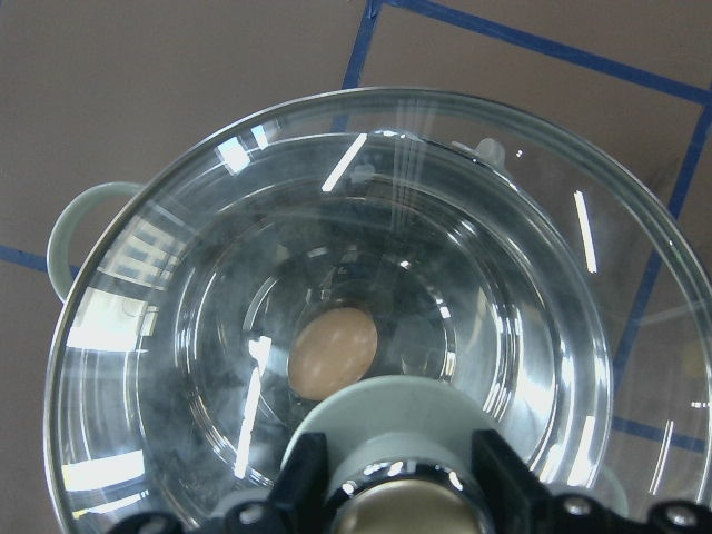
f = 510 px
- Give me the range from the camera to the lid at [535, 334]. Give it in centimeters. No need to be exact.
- 25 cm
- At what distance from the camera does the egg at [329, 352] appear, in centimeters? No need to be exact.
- 27 cm
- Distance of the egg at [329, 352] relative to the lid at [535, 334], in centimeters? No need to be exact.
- 10 cm
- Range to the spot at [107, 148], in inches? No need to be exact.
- 14 in
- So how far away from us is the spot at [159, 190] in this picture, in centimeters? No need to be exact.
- 19 cm
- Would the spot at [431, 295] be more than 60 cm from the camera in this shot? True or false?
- False
